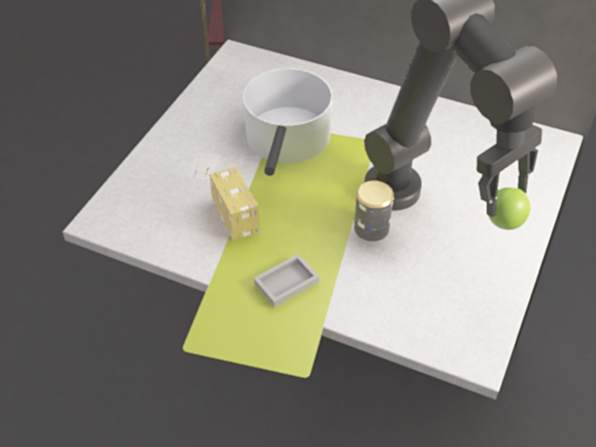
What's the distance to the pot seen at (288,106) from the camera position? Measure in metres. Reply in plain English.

2.00 meters from the camera.

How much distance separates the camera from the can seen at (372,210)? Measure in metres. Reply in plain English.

Somewhere near 1.64 meters.

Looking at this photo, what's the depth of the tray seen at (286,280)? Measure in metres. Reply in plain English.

Close to 1.64 meters.

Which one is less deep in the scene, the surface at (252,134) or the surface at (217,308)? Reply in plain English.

The surface at (217,308), it seems.

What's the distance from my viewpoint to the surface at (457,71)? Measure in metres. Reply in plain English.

About 1.96 meters from the camera.

